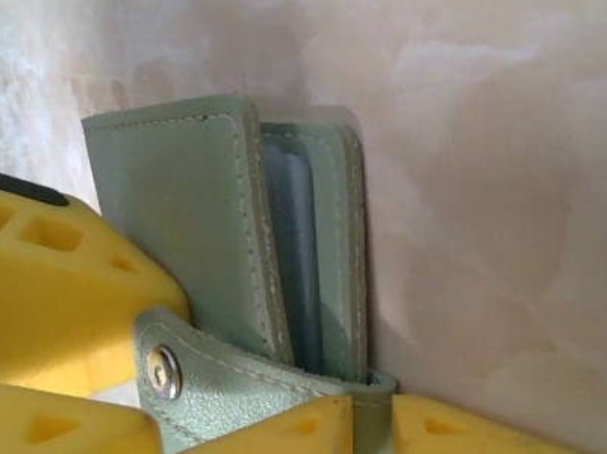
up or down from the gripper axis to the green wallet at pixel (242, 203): up
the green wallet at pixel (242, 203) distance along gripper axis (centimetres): 1.5
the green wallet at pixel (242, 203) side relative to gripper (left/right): left
